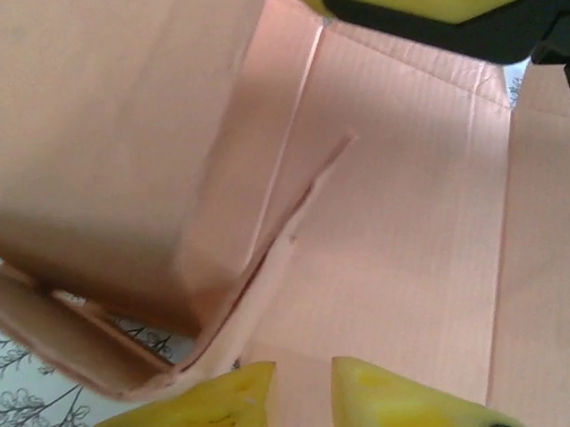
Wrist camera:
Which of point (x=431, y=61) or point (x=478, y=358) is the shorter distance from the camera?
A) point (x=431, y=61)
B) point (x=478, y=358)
B)
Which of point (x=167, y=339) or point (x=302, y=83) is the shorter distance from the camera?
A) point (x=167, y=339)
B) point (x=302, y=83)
A)
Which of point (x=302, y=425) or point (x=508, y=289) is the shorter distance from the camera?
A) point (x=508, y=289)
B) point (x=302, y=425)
B)
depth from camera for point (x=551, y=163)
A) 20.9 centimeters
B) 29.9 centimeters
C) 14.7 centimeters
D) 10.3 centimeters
A)
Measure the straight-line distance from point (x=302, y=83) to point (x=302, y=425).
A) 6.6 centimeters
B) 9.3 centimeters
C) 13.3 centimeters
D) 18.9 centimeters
C)
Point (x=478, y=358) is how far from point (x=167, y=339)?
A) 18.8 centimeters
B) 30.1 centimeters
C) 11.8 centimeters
C)
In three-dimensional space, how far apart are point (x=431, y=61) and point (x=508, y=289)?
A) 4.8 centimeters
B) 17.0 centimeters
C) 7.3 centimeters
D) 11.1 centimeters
D)
